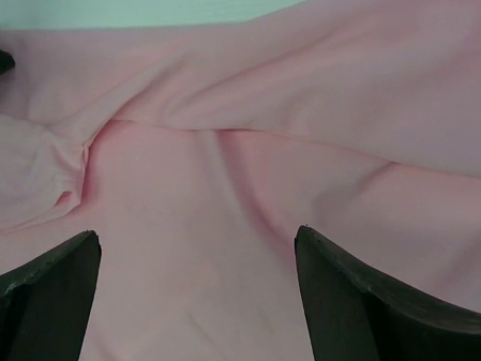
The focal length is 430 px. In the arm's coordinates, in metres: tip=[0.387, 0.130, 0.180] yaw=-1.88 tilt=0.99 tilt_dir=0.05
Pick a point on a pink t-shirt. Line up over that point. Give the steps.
Pink t-shirt: pixel (375, 115)
Where the gripper would land: (310, 215)
Error right in the image ≈ 0.042 m
Error up in the image ≈ 0.062 m
Image right, in the arm's axes = (cos(yaw), sin(yaw)) = (cos(-1.88), sin(-1.88)) = (-0.304, -0.953)
Image up, in the arm's axes = (-sin(yaw), cos(yaw)) = (0.953, -0.304)
Move = error right * image right + error up * image up = 0.042 * (-0.304, -0.953) + 0.062 * (0.953, -0.304) = (0.046, -0.059) m
Target = tip + move = (0.387, 0.130) + (0.046, -0.059) = (0.433, 0.071) m
Length of the move = sqrt(0.046^2 + (-0.059)^2) = 0.075 m
Already lined up (within 0.02 m)? 0.075 >= 0.02, so no
